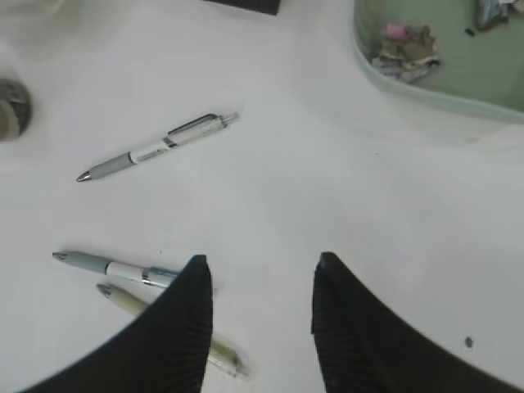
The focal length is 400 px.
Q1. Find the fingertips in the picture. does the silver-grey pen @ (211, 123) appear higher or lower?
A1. higher

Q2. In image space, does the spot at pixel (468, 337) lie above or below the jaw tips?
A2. below

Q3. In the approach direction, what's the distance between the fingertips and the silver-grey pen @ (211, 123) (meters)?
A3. 0.211 meters

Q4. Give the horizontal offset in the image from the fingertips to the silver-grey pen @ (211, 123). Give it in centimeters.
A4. 3.4 centimeters to the left

